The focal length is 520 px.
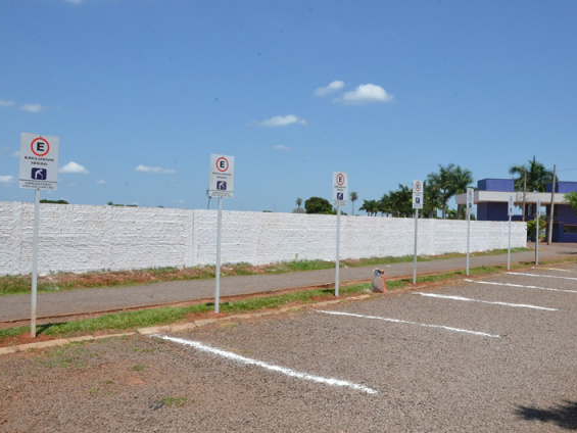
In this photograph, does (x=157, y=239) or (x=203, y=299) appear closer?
(x=203, y=299)

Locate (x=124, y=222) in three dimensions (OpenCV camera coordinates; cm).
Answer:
(-496, 17, 1597)

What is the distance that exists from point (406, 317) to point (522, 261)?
19.1 metres

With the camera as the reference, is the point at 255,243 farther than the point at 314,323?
Yes

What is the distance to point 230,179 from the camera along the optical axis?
9.95 meters

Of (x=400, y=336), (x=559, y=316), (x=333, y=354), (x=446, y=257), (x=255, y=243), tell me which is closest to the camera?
(x=333, y=354)

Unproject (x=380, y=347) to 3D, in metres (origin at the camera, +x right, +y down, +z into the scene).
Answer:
(1.30, 1.86, 7.39)

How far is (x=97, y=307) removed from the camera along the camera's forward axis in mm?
10779

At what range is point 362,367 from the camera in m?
6.35

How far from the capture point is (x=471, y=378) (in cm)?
596

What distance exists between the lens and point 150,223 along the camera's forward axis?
1664 cm

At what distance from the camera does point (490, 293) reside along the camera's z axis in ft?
44.8

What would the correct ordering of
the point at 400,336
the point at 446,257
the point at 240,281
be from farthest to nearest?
the point at 446,257 → the point at 240,281 → the point at 400,336

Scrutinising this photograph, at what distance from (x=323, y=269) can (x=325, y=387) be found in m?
15.5

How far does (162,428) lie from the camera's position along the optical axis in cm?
440

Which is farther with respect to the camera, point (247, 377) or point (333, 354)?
point (333, 354)

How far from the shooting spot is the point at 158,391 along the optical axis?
210 inches

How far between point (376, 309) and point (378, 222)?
51.9 ft

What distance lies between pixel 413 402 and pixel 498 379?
4.79 feet

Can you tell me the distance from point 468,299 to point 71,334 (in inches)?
346

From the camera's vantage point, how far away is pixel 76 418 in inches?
182

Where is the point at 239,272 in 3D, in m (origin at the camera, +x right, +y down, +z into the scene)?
(-1.70, 1.94, 18.32)

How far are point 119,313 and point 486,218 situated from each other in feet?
181
